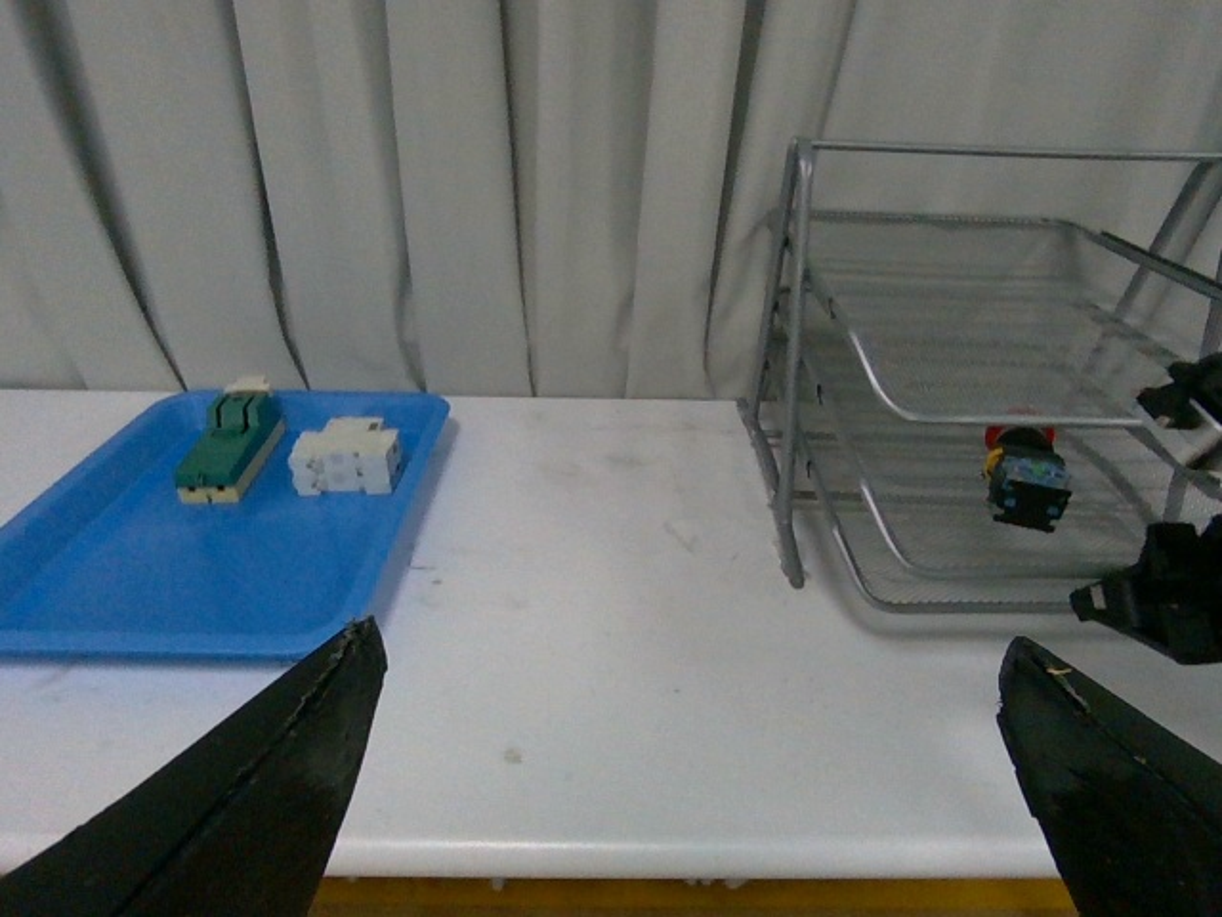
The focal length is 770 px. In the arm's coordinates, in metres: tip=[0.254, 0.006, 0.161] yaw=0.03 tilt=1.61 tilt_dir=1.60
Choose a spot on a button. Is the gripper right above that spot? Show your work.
Button: pixel (1026, 480)
Going straight down, the gripper lands: below the image
Offset right in the image ≈ 0.234 m
Offset up in the image ≈ 0.305 m
Image right, in the arm's axes = (cos(yaw), sin(yaw)) = (cos(0.03), sin(0.03)) = (1.000, 0.030)
Image up, in the arm's axes = (-sin(yaw), cos(yaw)) = (-0.030, 1.000)
Move = offset right × image right + offset up × image up = 0.234 × (1.000, 0.030) + 0.305 × (-0.030, 1.000) = (0.225, 0.312) m
New position = tip + move = (0.254, 0.006) + (0.225, 0.312) = (0.479, 0.318) m
Distance to move = √(0.225² + 0.312²) = 0.385 m
Lined up (within 0.02 m)? 0.385 ≥ 0.02, so no
